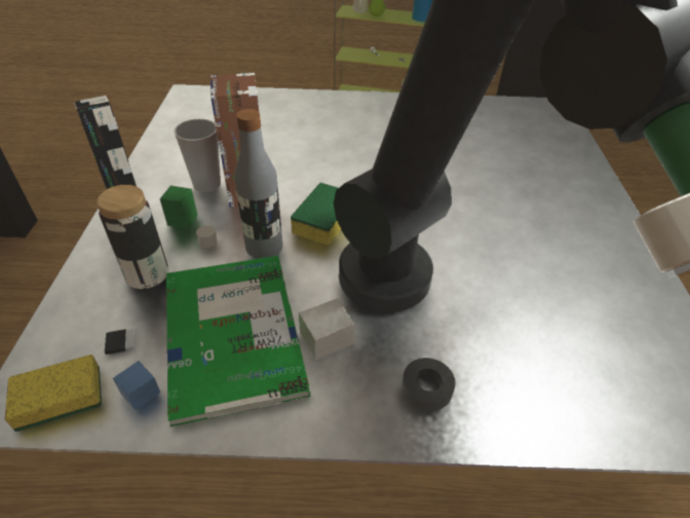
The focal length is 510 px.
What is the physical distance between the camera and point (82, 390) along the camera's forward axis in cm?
59.5

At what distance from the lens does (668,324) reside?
721 mm

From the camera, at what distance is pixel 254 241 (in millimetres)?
774

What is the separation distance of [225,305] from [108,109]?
34.9cm

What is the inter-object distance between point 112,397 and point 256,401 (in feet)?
0.583

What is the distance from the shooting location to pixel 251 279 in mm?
749

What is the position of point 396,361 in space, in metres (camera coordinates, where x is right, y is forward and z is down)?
(0.067, 0.667, 0.134)

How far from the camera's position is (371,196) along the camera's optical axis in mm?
606

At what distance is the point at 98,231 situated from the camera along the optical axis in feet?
2.746

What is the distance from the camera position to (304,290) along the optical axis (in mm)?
753

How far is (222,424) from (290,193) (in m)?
0.452

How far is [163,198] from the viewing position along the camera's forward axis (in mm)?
809

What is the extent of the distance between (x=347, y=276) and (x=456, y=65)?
0.348m

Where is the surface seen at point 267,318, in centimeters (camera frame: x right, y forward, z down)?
(-10.6, 69.7, 8.1)

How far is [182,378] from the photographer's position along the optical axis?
0.626 m

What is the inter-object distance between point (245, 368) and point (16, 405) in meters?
0.256

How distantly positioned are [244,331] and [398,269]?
225mm

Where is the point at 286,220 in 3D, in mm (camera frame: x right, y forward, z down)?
(-99, 868, -65)
